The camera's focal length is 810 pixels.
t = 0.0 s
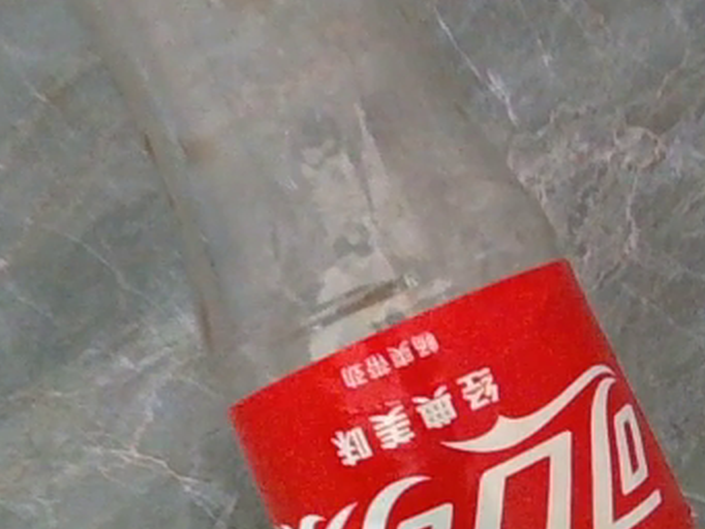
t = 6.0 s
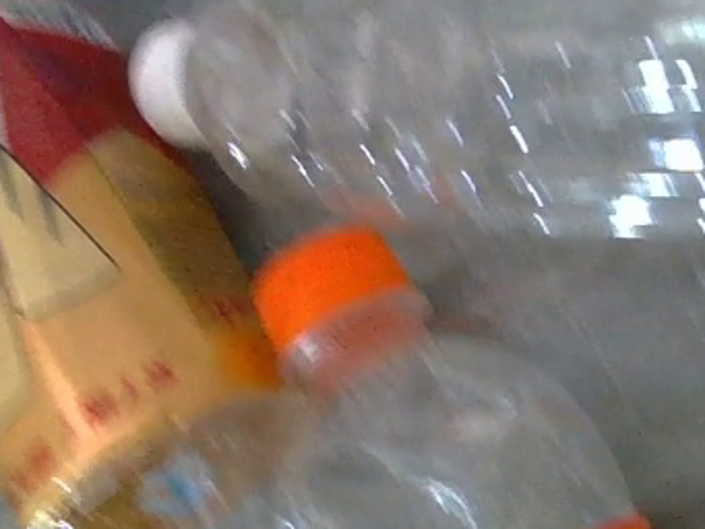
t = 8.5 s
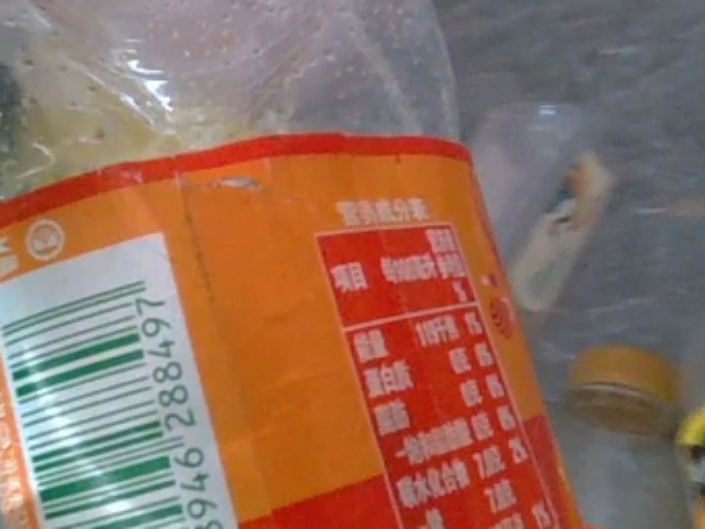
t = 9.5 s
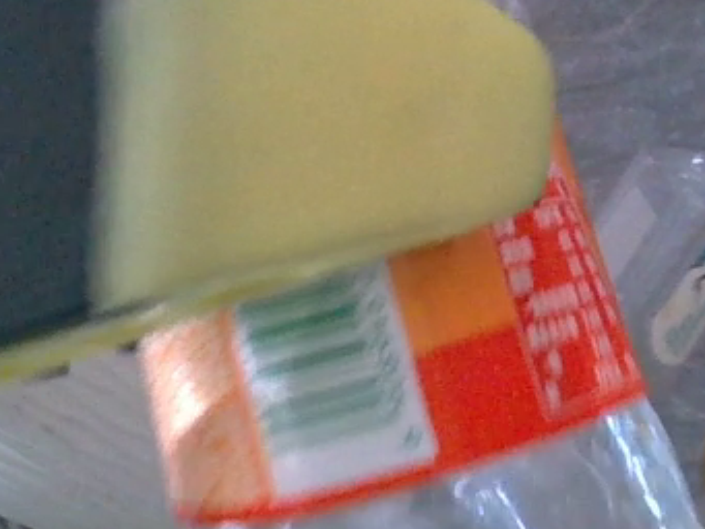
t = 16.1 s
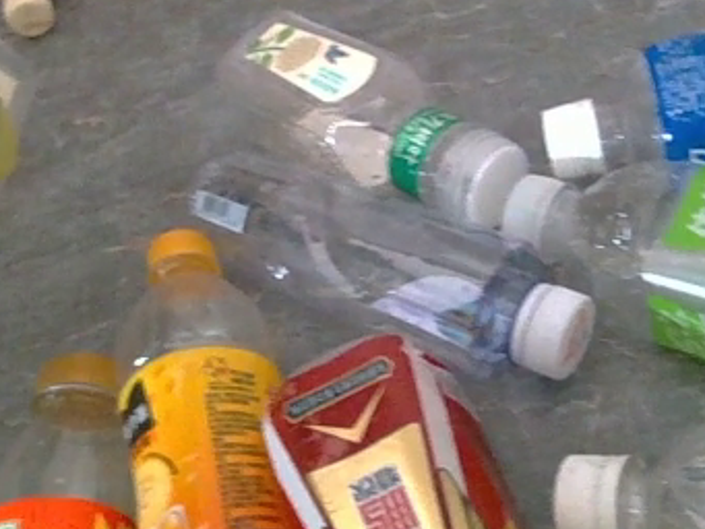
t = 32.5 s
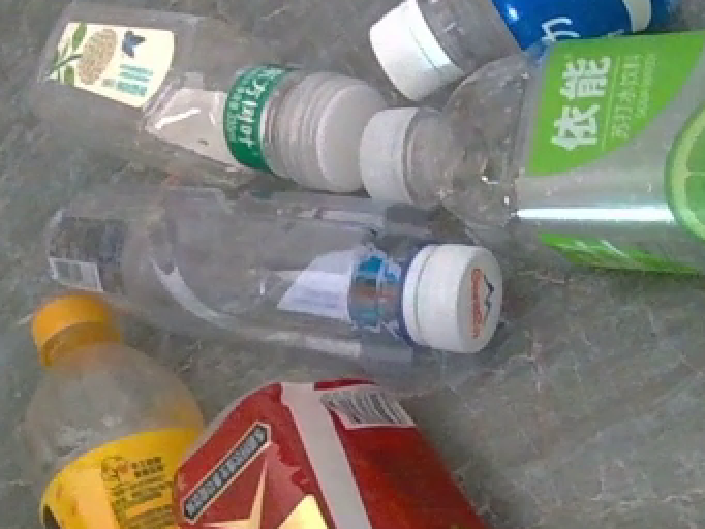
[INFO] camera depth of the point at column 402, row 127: 0.25 meters
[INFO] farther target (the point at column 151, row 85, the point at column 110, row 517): the point at column 151, row 85
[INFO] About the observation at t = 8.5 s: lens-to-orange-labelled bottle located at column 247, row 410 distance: 0.06 meters
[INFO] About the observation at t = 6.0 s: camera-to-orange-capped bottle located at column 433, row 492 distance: 0.13 meters
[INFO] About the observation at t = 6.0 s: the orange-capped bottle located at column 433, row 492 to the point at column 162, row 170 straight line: 0.11 meters
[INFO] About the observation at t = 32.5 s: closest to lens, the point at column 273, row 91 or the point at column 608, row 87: the point at column 608, row 87
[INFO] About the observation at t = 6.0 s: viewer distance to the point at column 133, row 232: 0.17 meters
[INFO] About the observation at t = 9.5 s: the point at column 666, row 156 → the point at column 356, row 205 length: 0.42 meters
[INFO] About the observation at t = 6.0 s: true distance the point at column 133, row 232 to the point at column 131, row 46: 0.10 meters
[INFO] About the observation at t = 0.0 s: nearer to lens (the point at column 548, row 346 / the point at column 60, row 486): the point at column 548, row 346
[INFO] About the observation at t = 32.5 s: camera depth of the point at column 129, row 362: 0.30 meters
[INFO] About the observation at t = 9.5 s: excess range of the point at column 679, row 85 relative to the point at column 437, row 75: 0.41 meters
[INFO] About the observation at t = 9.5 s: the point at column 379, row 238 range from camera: 0.07 meters
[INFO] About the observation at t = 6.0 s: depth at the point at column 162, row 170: 0.19 meters
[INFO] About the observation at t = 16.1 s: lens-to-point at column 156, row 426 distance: 0.28 meters
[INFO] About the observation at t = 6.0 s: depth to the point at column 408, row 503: 0.13 meters
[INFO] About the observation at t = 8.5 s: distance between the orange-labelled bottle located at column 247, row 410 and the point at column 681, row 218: 0.33 meters
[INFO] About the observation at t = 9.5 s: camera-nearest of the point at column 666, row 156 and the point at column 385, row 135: the point at column 385, row 135
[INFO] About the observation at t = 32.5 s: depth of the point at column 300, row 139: 0.28 meters
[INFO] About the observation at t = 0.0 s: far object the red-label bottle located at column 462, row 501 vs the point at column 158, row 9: the point at column 158, row 9
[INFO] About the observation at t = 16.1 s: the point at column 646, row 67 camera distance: 0.31 meters
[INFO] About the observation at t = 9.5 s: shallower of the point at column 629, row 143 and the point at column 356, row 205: the point at column 356, row 205
